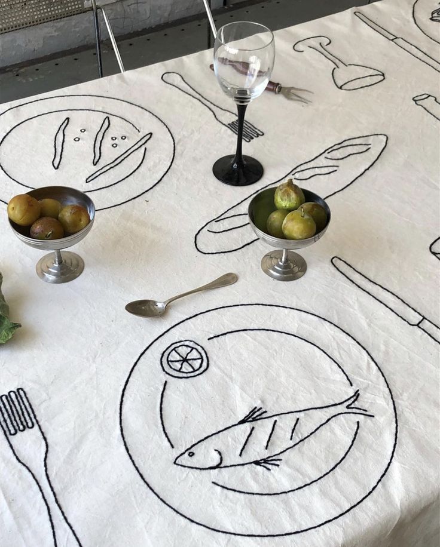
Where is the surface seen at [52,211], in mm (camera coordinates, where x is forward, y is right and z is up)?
(869, -247, 92)

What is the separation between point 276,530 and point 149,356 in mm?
284

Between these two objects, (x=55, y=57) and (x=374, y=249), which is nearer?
(x=374, y=249)

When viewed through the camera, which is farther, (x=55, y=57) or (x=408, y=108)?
(x=55, y=57)

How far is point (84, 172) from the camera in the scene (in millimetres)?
1100

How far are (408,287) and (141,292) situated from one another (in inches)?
16.5

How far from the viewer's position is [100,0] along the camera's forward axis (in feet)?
7.73

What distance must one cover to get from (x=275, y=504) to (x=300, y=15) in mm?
2506

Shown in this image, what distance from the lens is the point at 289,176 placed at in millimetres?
1113

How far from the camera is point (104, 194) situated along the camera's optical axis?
106 centimetres

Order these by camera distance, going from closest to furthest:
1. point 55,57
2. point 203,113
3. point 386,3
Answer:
point 203,113
point 386,3
point 55,57

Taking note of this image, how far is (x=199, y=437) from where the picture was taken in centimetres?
73

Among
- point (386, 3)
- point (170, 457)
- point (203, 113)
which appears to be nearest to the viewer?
point (170, 457)

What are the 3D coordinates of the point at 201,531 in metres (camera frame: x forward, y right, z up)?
(0.66, -0.02, -0.29)

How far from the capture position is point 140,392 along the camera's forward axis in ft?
2.54

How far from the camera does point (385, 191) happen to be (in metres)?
1.09

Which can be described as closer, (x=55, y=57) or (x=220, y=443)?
(x=220, y=443)

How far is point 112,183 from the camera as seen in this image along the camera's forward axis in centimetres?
108

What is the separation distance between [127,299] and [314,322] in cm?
28

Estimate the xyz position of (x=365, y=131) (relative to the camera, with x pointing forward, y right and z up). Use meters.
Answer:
(1.22, 0.30, 0.30)

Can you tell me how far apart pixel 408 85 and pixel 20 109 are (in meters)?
0.86

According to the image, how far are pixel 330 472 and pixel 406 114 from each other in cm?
86

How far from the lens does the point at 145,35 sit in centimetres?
265
